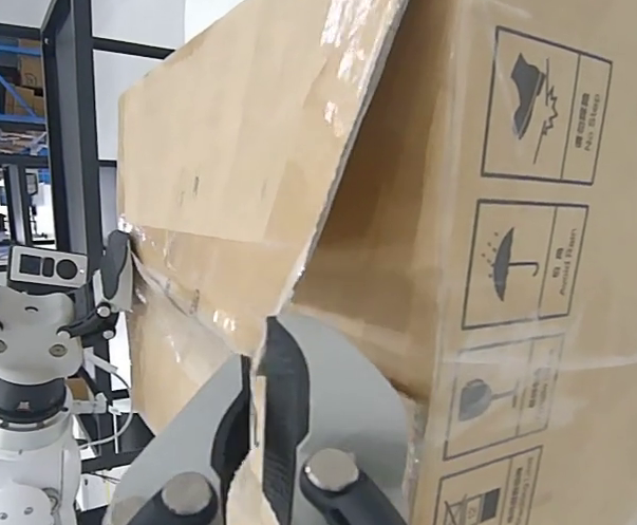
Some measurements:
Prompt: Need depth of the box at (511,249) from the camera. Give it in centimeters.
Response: 14.1 centimeters.

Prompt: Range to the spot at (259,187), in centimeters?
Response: 16.7 centimeters.

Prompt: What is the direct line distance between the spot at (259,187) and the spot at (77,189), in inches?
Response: 28.8 inches.

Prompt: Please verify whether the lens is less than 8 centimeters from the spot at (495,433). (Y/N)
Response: N.

